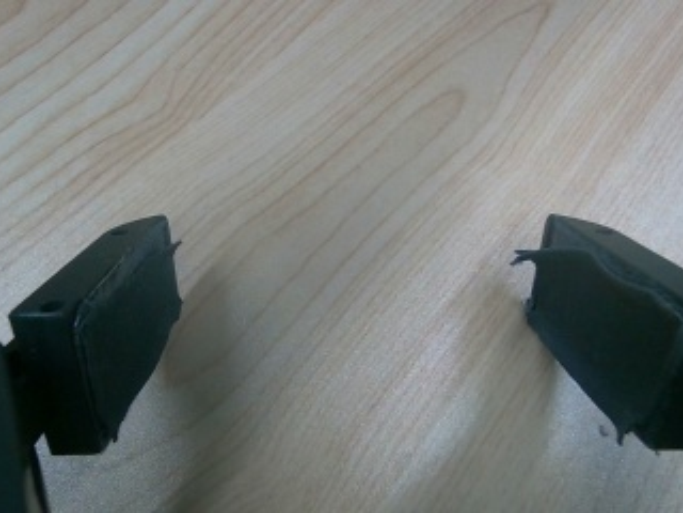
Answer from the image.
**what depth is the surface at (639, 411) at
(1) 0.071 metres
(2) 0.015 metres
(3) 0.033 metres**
1

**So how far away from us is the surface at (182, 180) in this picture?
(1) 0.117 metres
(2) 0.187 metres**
1

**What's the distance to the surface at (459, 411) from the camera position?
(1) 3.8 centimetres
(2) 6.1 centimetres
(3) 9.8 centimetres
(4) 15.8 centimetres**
3

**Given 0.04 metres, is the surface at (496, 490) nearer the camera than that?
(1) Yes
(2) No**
2

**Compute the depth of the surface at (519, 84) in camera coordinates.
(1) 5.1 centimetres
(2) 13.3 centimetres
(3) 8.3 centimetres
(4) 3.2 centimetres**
2

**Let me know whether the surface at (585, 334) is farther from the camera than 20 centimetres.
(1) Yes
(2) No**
2

